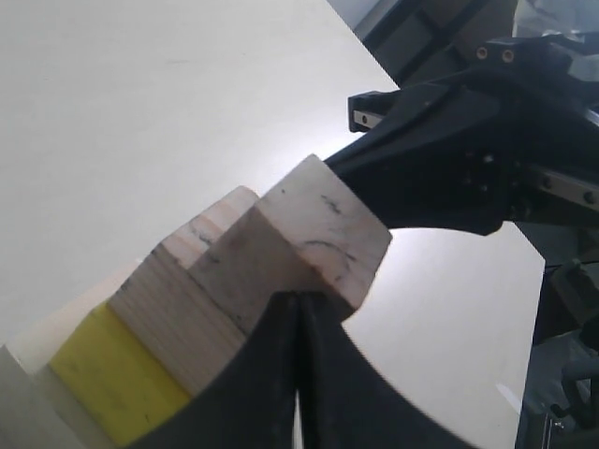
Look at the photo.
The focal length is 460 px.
Q1. Which is nearer to the camera, would you say: the surface at <244, 68> or the surface at <540, 109>?
A1. surface at <540, 109>

Q2. How far back from the lens is the surface at <261, 70>? I need it in cm. Leave out the unit.
A2. 59.9

Q3. What's the distance to the surface at <127, 18> from the camera position? I need it in cm. Leave out the unit.
A3. 49.0

